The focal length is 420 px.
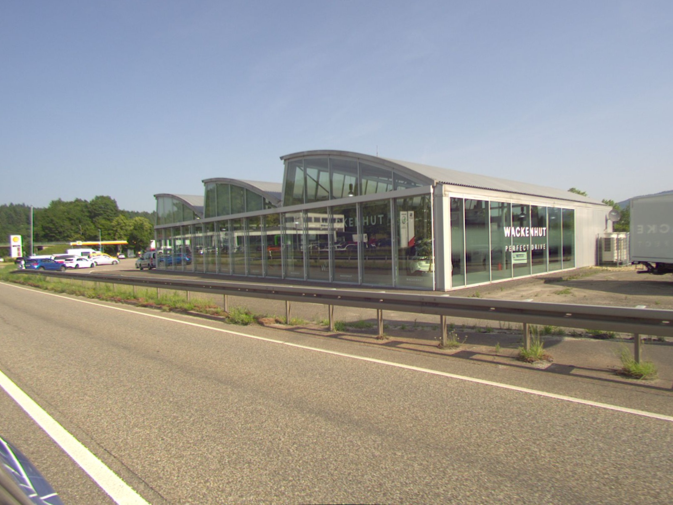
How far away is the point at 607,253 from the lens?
26518mm

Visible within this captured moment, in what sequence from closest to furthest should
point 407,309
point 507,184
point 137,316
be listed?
point 407,309 → point 137,316 → point 507,184

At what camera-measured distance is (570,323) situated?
205 inches

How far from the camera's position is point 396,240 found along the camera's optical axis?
17.2m

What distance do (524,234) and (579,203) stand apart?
7717 millimetres

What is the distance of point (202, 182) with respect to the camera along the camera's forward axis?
30182 mm

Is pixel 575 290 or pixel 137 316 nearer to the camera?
pixel 137 316

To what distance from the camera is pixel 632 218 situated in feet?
56.8

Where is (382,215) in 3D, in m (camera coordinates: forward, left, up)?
(17.97, -1.99, 1.53)

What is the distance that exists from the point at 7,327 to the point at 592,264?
94.9 ft

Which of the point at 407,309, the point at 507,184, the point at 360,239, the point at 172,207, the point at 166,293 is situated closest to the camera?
the point at 407,309

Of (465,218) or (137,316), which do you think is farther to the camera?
(465,218)

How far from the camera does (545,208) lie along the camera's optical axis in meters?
21.4

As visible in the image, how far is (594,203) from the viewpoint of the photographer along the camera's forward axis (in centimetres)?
2756

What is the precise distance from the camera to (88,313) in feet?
38.6

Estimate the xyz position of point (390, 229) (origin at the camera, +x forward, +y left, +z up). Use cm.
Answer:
(1694, -220, 92)

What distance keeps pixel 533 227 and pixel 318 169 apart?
11015 mm

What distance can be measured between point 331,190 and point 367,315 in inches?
409

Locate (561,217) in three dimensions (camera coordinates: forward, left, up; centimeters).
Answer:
(2285, -1241, 188)

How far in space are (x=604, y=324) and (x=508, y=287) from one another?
11885 millimetres

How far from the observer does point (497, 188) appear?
18826mm

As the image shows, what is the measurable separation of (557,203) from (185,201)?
2607cm

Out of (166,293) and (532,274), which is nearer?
(166,293)
